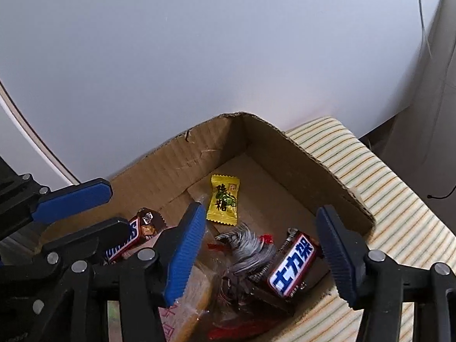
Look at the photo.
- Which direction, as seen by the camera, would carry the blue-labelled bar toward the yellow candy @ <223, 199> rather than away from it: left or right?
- Left
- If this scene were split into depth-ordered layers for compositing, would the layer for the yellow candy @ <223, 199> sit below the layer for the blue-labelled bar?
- Yes
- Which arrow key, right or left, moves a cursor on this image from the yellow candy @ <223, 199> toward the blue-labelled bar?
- Right
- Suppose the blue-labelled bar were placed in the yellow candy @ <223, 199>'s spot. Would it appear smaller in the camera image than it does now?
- Yes
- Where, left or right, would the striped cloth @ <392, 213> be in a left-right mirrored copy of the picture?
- Left
